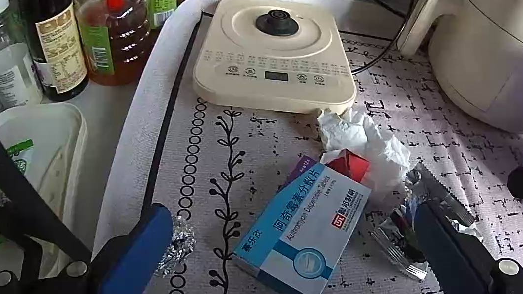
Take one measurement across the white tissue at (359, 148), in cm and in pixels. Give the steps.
Real size ≈ 9.5 cm
Endpoints: (317, 119), (403, 178)
Size in the image = sqrt((403 - 317)^2 + (178 - 119)^2) = 104 px
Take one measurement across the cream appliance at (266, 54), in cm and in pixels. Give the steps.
Real size ≈ 16.7 cm
Endpoints: (202, 47), (348, 63)
Size in the image = sqrt((348 - 202)^2 + (63 - 47)^2) = 147 px
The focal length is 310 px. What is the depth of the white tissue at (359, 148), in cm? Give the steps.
Distance = focal length * real size / size in the image = 310 * 9.5 / 104 = 28.3 cm
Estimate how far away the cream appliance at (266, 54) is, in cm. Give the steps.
Distance = focal length * real size / size in the image = 310 * 16.7 / 147 = 35.2 cm
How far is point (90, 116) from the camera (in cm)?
26.1
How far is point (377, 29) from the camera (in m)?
0.476
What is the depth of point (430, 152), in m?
0.311
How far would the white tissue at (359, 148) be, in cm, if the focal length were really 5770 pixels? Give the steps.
Distance = focal length * real size / size in the image = 5770 * 9.5 / 104 = 527.1 cm
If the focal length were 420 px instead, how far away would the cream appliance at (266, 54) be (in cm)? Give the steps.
Distance = focal length * real size / size in the image = 420 * 16.7 / 147 = 47.7 cm
